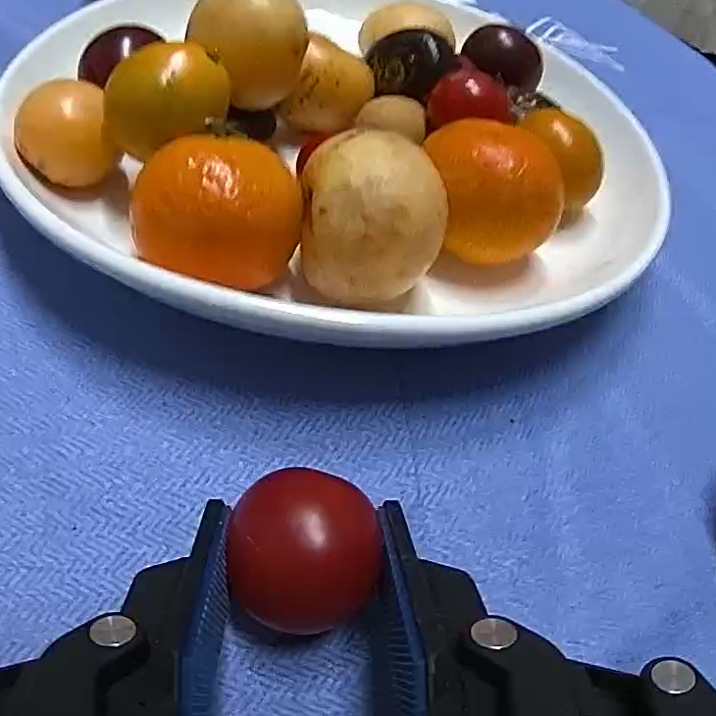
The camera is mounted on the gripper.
### Would a robot that picked up the small red tomato located at (305, 549) and carried it to the white plate located at (617, 278) need to move it farther from the camera or closer to the camera?
Farther.

### For the small red tomato located at (305, 549), the stationary target, which direction must the white plate located at (617, 278) be moved horizontally in the image?
Left.

### Is the small red tomato located at (305, 549) too wide to fit between the fingers when they open to 1 cm? (Y/N)
Y.

### relative to the white plate located at (617, 278), is the small red tomato located at (305, 549) down or up in the photo
Down.

